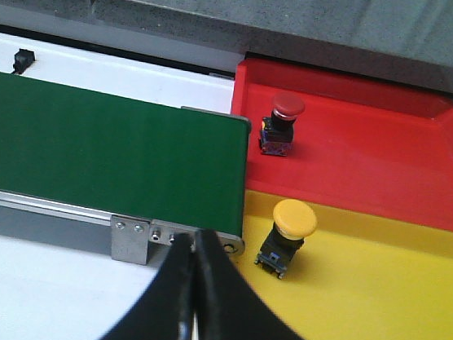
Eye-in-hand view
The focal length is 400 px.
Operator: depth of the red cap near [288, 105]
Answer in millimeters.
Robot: about 453 mm
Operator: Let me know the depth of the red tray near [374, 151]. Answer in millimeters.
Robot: about 533 mm
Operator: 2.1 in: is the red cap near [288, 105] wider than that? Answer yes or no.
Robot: no
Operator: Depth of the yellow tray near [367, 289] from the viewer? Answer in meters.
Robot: about 0.389 m
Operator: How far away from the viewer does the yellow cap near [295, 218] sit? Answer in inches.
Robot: about 13.5 in
